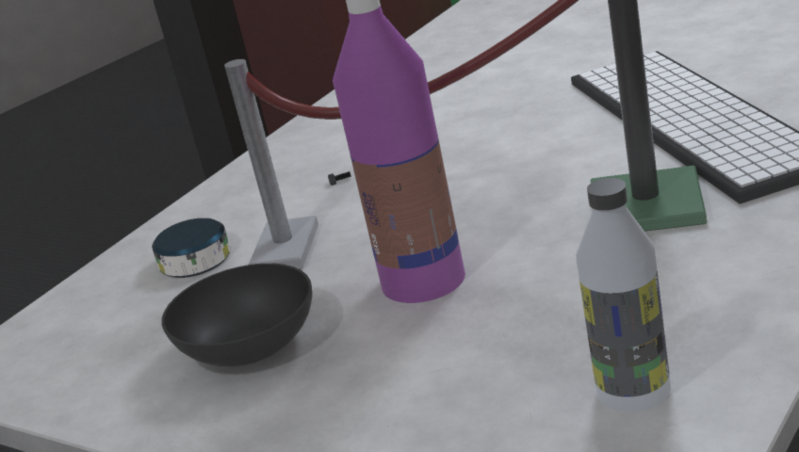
Please identify which of the spot at (703, 381) and the keyboard seen at (708, 128) is nearest the camera.
the spot at (703, 381)
quick check: the bottle seen at (622, 303) or the can seen at (191, 248) closer to cam?
the bottle
Give the 3D distance separating the keyboard seen at (708, 128) and the bottle seen at (622, 303).
0.52 metres
